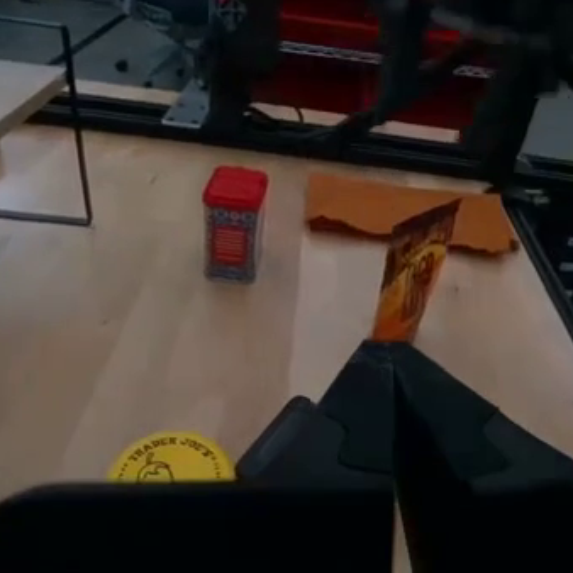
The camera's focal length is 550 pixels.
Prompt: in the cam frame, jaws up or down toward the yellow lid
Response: down

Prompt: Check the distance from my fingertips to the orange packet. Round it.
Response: 11 inches

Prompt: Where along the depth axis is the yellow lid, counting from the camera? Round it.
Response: 8 inches

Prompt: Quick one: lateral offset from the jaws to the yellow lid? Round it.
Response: left: 3 inches

